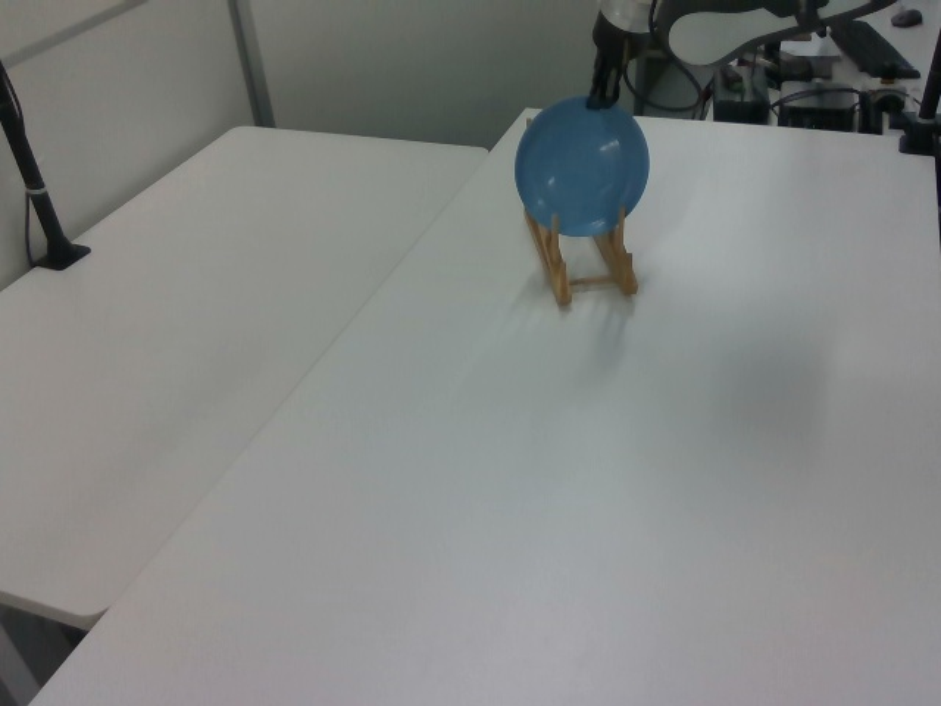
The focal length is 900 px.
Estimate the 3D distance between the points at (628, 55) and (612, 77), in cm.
3.9
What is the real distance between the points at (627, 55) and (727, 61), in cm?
18.7
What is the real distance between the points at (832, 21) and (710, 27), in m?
0.122
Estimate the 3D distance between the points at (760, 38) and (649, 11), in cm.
17.0
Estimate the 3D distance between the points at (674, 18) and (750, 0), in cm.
8.2
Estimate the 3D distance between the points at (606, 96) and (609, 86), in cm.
1.4
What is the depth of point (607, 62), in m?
1.179
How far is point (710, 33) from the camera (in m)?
0.963
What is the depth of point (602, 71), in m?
1.210
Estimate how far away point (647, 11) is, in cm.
107.8
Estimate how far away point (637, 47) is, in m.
1.147
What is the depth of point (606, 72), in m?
1.183
